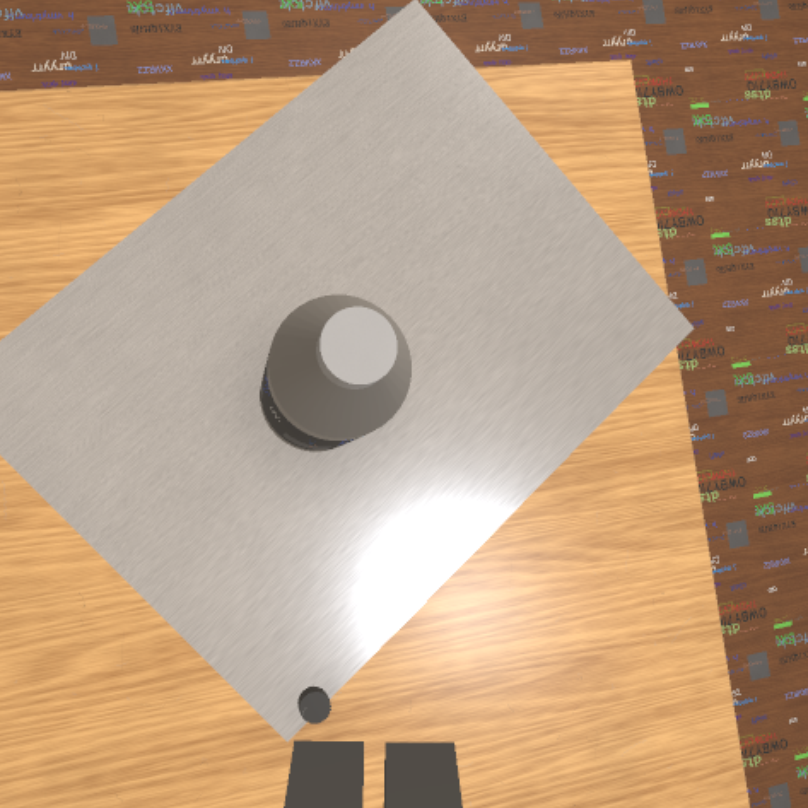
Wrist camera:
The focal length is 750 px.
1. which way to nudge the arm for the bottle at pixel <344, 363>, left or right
Left.
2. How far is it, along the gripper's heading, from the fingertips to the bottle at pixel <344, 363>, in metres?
Approx. 0.215 m.
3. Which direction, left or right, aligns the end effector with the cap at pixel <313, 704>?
Left.
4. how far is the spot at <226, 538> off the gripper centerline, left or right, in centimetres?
8.8 cm left.
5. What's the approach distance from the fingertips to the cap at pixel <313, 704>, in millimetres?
Approx. 281 mm.
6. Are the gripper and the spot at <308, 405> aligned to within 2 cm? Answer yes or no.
No.
